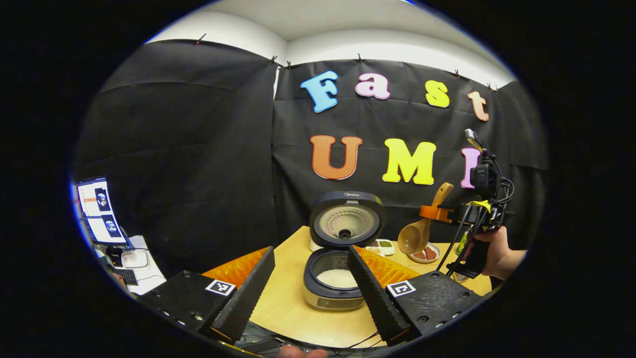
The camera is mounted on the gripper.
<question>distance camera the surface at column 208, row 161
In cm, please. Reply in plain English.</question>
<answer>It's about 65.3cm away.</answer>
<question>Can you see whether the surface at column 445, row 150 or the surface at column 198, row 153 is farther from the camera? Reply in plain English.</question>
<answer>That would be the surface at column 445, row 150.</answer>
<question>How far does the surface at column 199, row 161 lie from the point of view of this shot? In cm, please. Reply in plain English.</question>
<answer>The surface at column 199, row 161 sits about 61.0cm away.</answer>
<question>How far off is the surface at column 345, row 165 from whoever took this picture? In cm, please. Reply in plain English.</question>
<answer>The depth is 93.9cm.</answer>
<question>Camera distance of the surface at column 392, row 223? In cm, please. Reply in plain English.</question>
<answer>Close to 85.8cm.</answer>
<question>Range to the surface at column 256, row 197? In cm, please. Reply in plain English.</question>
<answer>Maybe 93.9cm.</answer>
